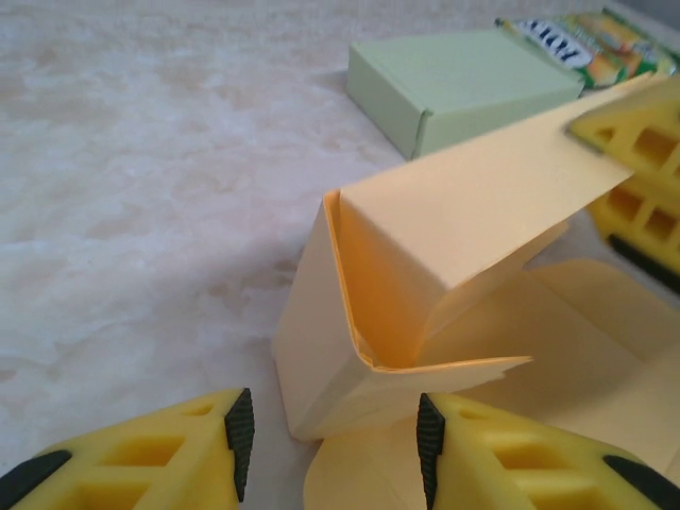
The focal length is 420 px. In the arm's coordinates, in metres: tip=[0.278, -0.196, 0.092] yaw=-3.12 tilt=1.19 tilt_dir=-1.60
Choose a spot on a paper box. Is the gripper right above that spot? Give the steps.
Paper box: at (414, 243)
Going straight down, the gripper lands at: (307, 495)
Offset right in the picture ≈ 0.015 m
Offset up in the picture ≈ 0.029 m
Picture right, in the arm's axes = (cos(yaw), sin(yaw)) = (cos(-3.12), sin(-3.12)) = (-1.000, -0.022)
Picture up, in the arm's axes = (-sin(yaw), cos(yaw)) = (0.022, -1.000)
Move = offset right × picture right + offset up × picture up = 0.015 × (-1.000, -0.022) + 0.029 × (0.022, -1.000) = (-0.014, -0.029) m
Target = tip + move = (0.278, -0.196) + (-0.014, -0.029) = (0.264, -0.225) m
Length of the move = √((-0.014)² + (-0.029)²) = 0.032 m
Lined up (within 0.02 m)? 0.032 ≥ 0.02, so no
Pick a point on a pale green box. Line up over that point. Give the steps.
Pale green box: at (432, 90)
Going straight down, the gripper lands at: (307, 495)
Offset right in the picture ≈ 0.070 m
Offset up in the picture ≈ 0.238 m
Picture right, in the arm's axes = (cos(yaw), sin(yaw)) = (cos(-3.12), sin(-3.12)) = (-1.000, -0.022)
Picture up, in the arm's axes = (-sin(yaw), cos(yaw)) = (0.022, -1.000)
Move = offset right × picture right + offset up × picture up = 0.070 × (-1.000, -0.022) + 0.238 × (0.022, -1.000) = (-0.065, -0.240) m
Target = tip + move = (0.278, -0.196) + (-0.065, -0.240) = (0.213, -0.436) m
Length of the move = √((-0.065)² + (-0.240)²) = 0.249 m
Lined up already (within 0.02 m)? 0.249 ≥ 0.02, so no
